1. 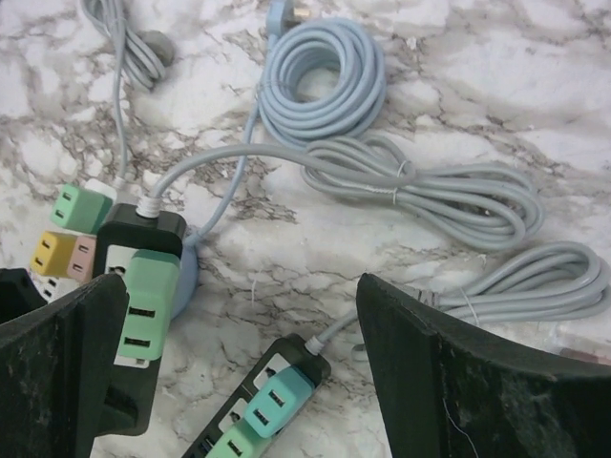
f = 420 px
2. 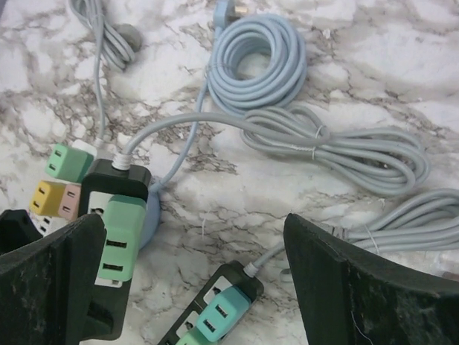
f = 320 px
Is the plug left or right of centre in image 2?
left
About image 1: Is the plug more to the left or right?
left
